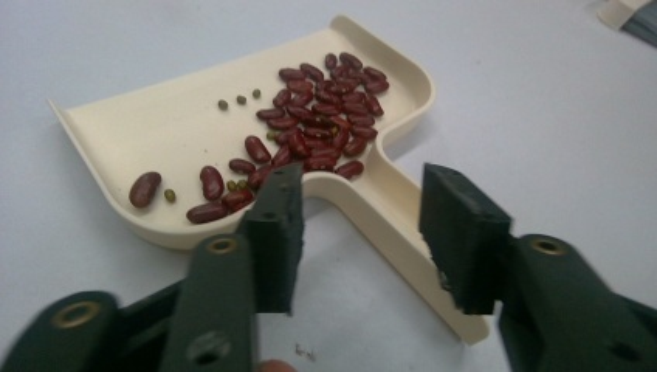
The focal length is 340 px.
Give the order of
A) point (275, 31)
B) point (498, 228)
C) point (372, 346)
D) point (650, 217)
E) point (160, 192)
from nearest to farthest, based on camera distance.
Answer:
point (498, 228)
point (372, 346)
point (160, 192)
point (650, 217)
point (275, 31)

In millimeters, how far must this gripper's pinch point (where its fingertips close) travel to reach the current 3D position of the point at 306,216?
44

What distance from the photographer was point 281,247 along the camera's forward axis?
0.076 m

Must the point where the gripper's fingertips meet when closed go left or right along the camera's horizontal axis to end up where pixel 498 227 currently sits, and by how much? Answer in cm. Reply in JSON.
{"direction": "right", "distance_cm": 2.6}

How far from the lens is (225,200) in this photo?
0.454 feet

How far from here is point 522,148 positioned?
201 millimetres

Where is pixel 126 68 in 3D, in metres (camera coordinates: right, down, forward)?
(-0.113, -0.066, 0.187)

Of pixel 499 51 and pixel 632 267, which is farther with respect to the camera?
pixel 499 51

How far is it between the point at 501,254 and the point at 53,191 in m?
0.164

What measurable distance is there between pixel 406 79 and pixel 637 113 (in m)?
0.184

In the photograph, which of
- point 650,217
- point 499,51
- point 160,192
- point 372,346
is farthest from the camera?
point 499,51

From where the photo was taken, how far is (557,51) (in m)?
0.282

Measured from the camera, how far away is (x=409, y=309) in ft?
0.432

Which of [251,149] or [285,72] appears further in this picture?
[285,72]

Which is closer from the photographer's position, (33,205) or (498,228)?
(498,228)

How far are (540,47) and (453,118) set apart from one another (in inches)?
5.81

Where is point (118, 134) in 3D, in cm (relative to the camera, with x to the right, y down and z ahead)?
(-9.7, -2.4, 15.5)

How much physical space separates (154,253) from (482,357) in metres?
0.131

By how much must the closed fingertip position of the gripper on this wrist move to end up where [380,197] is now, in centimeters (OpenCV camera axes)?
(1.4, 0.3, 4.6)

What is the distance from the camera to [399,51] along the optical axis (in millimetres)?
201

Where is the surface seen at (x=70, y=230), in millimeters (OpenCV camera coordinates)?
(-99, 17, 129)

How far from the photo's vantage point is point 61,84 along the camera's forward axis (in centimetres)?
17.2

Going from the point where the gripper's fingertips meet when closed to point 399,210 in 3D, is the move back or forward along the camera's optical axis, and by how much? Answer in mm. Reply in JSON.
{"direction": "forward", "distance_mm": 43}

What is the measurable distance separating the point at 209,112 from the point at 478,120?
0.160 m

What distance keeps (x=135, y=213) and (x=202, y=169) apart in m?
0.033

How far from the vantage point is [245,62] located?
203mm

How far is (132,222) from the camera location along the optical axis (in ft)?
0.390
